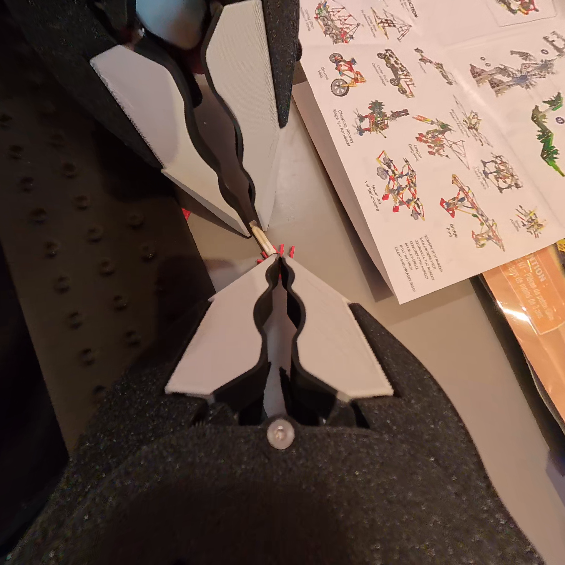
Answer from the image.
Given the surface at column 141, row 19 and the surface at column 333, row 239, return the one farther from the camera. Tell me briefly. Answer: The surface at column 333, row 239, I'd say.
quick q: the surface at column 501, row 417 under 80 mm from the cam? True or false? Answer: False
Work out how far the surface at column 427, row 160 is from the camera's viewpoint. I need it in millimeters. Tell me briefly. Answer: 164 mm.
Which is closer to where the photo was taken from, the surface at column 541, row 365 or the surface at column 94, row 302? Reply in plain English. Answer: The surface at column 94, row 302, by the look of it.
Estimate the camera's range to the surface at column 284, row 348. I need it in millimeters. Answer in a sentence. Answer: It's 158 mm away.
